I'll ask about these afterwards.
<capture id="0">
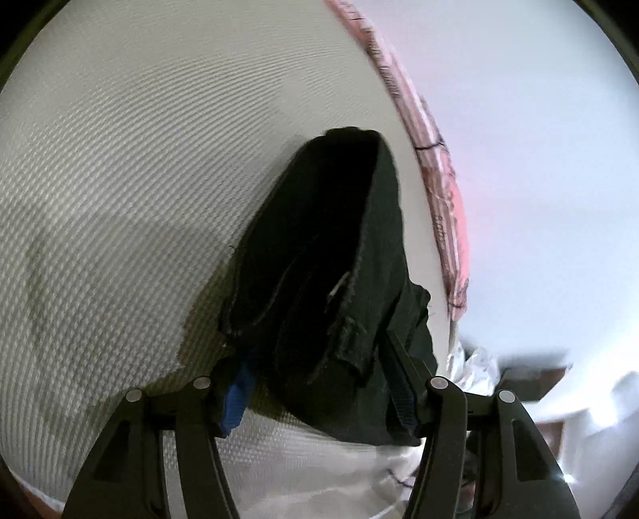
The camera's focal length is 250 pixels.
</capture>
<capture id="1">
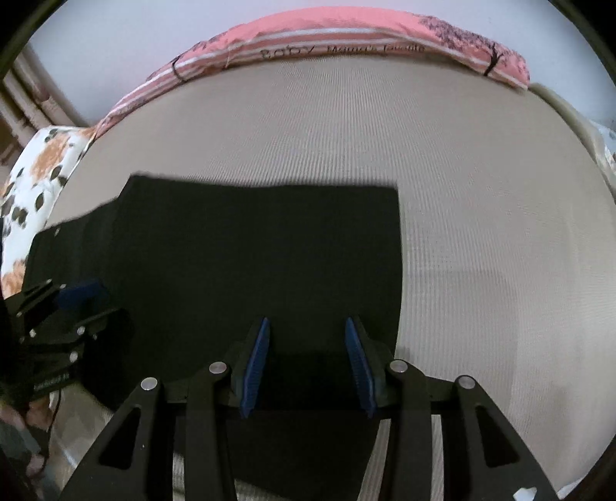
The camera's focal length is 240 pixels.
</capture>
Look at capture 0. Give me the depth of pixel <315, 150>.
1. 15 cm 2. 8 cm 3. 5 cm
1. 15 cm
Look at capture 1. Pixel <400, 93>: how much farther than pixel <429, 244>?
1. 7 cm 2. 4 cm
1. 7 cm
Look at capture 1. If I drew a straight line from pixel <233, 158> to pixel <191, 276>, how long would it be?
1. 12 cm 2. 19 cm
1. 12 cm
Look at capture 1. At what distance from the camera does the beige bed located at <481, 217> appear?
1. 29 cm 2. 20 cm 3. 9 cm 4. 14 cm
4. 14 cm
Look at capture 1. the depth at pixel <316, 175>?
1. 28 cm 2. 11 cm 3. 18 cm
3. 18 cm
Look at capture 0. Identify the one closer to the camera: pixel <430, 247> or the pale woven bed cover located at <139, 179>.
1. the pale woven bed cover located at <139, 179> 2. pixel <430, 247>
1. the pale woven bed cover located at <139, 179>
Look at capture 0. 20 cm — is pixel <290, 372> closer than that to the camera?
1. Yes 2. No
1. Yes
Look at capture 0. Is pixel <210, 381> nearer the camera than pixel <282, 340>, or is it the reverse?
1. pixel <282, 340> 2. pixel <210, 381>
2. pixel <210, 381>
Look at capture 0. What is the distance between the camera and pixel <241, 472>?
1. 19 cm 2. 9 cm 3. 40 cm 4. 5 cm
2. 9 cm
